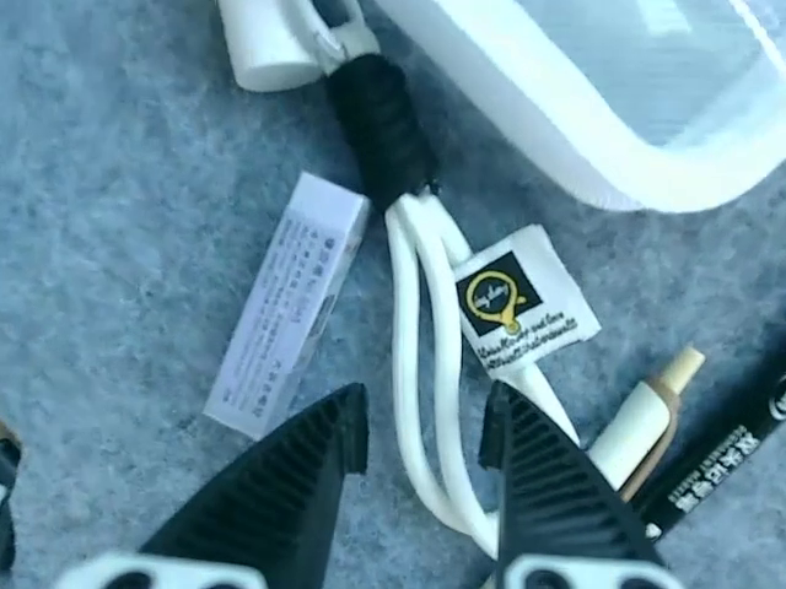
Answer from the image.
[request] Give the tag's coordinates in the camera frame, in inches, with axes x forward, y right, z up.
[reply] (5.0, 1.1, -0.1)
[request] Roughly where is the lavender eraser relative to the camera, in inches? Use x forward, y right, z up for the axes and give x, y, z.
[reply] (4.8, -1.0, -0.1)
